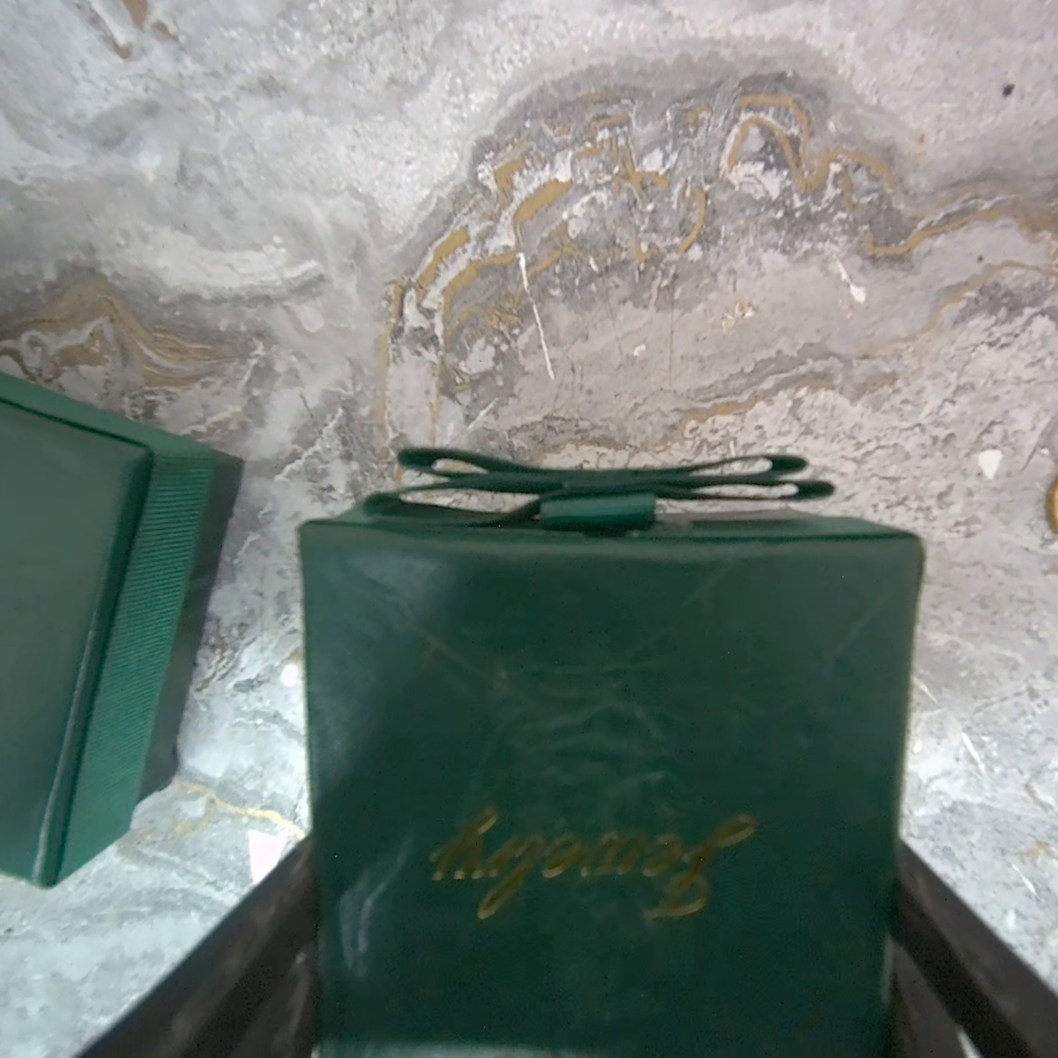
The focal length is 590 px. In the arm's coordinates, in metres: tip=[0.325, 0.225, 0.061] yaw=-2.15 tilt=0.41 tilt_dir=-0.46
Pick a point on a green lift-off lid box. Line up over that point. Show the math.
Green lift-off lid box: at (6, 526)
Going straight down, the gripper lands at: (619, 731)
Error right in the image ≈ -0.113 m
Error up in the image ≈ 0.048 m
Image right, in the arm's axes = (cos(yaw), sin(yaw)) = (cos(-2.15), sin(-2.15)) = (-0.547, -0.837)
Image up, in the arm's axes = (-sin(yaw), cos(yaw)) = (0.837, -0.547)
Move = error right * image right + error up * image up = -0.113 * (-0.547, -0.837) + 0.048 * (0.837, -0.547) = (0.102, 0.068) m
Goal = tip + move = (0.325, 0.225) + (0.102, 0.068) = (0.427, 0.293) m
Distance to move = sqrt(0.102^2 + 0.068^2) = 0.123 m
Lined up before moving (within 0.02 m)? 0.123 >= 0.02, so no
